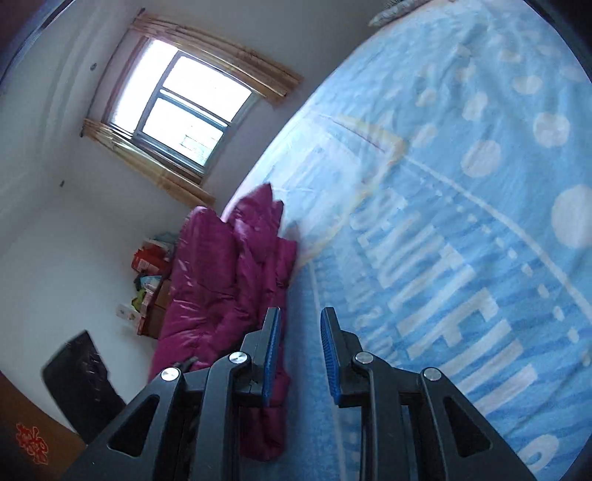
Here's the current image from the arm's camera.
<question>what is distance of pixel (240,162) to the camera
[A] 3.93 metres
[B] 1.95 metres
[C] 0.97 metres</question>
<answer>[B] 1.95 metres</answer>
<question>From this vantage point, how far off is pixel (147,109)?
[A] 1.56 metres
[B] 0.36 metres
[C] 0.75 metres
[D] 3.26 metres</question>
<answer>[A] 1.56 metres</answer>
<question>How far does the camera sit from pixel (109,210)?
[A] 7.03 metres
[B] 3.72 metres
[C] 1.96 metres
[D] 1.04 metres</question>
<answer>[C] 1.96 metres</answer>
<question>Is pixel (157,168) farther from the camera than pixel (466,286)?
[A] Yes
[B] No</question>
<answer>[A] Yes</answer>
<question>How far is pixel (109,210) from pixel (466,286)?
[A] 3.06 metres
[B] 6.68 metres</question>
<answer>[A] 3.06 metres</answer>
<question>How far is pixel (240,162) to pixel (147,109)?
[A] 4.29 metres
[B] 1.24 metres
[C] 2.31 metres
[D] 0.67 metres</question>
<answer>[B] 1.24 metres</answer>
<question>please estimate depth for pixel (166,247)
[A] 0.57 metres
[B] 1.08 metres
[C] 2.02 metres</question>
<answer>[C] 2.02 metres</answer>
